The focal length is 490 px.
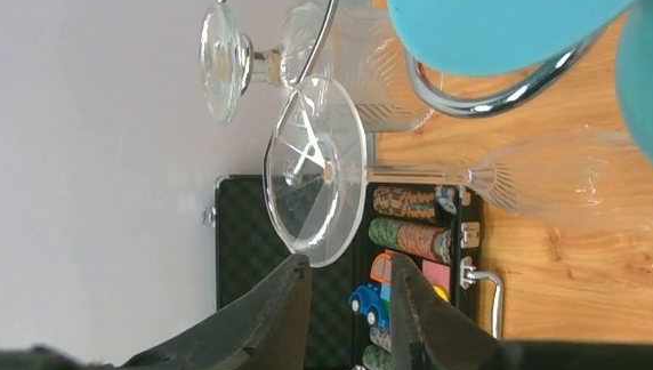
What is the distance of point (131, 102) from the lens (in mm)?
680

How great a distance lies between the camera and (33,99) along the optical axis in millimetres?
632

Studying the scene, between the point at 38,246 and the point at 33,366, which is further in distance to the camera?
the point at 38,246

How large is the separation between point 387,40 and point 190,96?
51.6cm

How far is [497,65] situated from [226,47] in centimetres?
18.1

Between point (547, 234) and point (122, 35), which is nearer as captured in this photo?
point (547, 234)

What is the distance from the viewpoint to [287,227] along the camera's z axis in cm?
17.6

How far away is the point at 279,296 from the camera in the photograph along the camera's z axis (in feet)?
0.348

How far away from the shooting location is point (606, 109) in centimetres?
41.3

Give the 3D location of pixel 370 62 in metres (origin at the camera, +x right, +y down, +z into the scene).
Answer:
(0.023, -0.061, 0.247)

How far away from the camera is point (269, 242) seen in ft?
2.325

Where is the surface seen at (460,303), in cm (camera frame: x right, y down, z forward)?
(15.1, 13.3, 53.5)

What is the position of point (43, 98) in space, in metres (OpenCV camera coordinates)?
(-0.348, -0.106, 0.637)

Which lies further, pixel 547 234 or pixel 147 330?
pixel 147 330

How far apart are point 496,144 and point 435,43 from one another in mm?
470

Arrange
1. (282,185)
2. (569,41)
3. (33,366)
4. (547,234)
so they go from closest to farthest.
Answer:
(33,366), (569,41), (282,185), (547,234)

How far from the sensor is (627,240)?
39.5 centimetres

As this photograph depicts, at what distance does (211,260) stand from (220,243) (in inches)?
1.71

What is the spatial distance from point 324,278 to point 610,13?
68.4 centimetres

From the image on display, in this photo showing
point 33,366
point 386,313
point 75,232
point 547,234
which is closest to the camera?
point 33,366

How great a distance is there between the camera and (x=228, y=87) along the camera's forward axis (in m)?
0.235

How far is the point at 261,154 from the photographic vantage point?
0.756 metres
